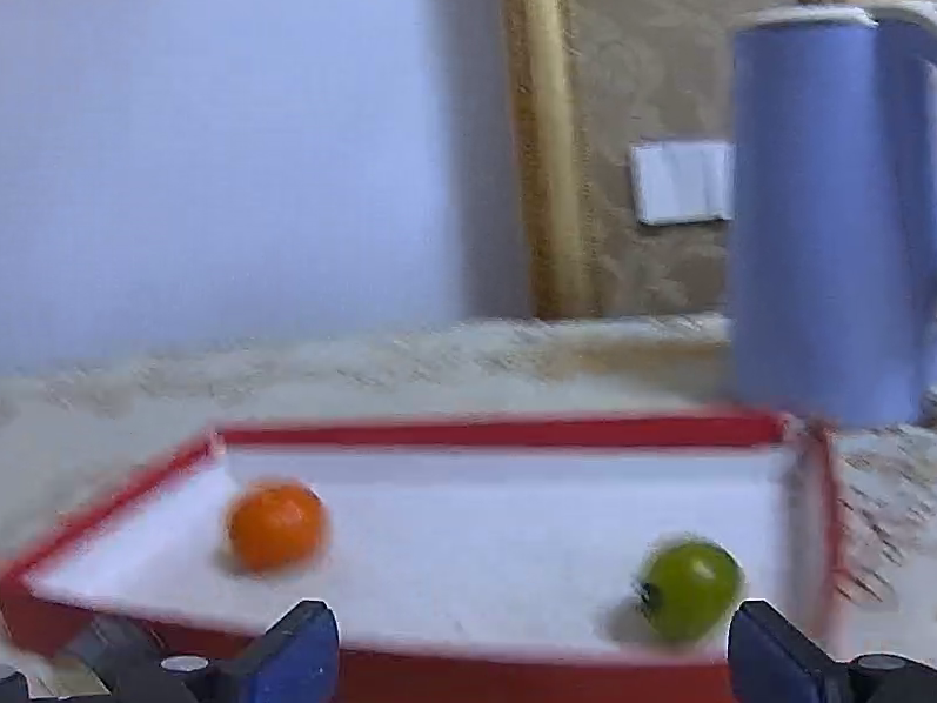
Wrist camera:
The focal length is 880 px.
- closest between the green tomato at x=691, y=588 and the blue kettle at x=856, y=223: green tomato
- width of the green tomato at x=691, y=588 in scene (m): 0.035
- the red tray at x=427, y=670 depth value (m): 0.246
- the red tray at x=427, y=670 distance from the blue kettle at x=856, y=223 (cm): 32.6
